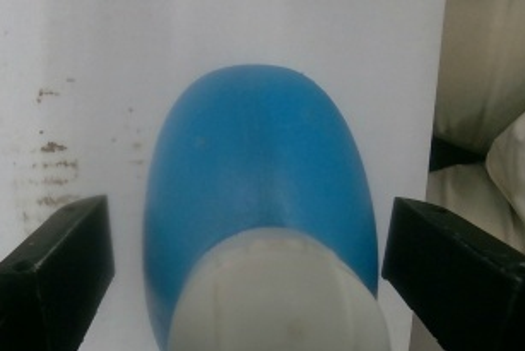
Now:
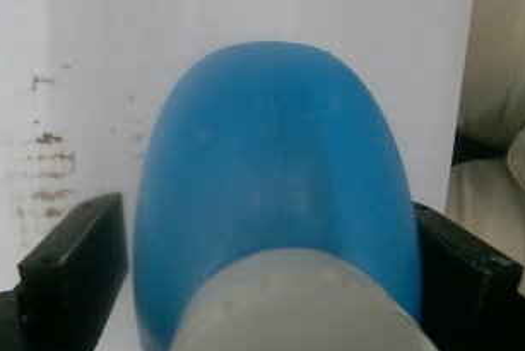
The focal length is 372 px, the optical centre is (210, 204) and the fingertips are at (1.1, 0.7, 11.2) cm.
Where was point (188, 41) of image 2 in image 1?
[183, 59]
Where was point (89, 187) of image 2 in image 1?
[92, 192]
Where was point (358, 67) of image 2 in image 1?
[331, 84]
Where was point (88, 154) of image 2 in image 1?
[90, 162]
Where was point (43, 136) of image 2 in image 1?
[48, 145]
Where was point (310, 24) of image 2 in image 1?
[293, 45]
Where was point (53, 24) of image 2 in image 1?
[58, 42]
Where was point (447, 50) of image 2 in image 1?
[420, 63]
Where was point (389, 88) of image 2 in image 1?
[368, 99]
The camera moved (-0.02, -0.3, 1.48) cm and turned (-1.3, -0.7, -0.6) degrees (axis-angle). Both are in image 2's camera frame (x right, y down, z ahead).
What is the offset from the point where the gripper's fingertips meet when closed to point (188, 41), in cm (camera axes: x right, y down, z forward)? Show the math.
In image 1: (183, 59)
Lens distortion: small
Without the rotation = (183, 59) rotated by (1.3, 0.7, 0.6) degrees = (189, 49)
Parallax in y = 49 - 41 = 8 px, too small to triangulate
Depth by eye ≈ 20.6 cm
Right of the camera = (x - centre x) · depth / focal length = (188 - 210) · 20.6 / 372 = -1.2 cm
Down from the camera = (y - centre y) · depth / focal length = (41 - 204) · 20.6 / 372 = -9.0 cm
From the fingertips = (right, down, depth) - fingertips = (-1.2, -9.0, 20.6) - (1.1, 0.7, 11.2) = (-2.3, -9.7, 9.4) cm
Would the fingertips close on that exact spot? no
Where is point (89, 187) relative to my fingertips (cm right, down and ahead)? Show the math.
In image 1: (92, 192)
Lens distortion: small
Without the rotation = (92, 192) rotated by (1.3, 0.7, 0.6) degrees = (97, 182)
Parallax in x = 97 - 89 = 8 px, too small to triangulate
Depth by eye ≈ 22.6 cm
Right of the camera = (x - centre x) · depth / focal length = (89 - 210) · 22.6 / 372 = -7.4 cm
Down from the camera = (y - centre y) · depth / focal length = (187 - 204) · 22.6 / 372 = -1.0 cm
From the fingertips = (right, down, depth) - fingertips = (-7.4, -1.0, 22.6) - (1.1, 0.7, 11.2) = (-8.5, -1.7, 11.4) cm
Would the fingertips close on that exact spot? no
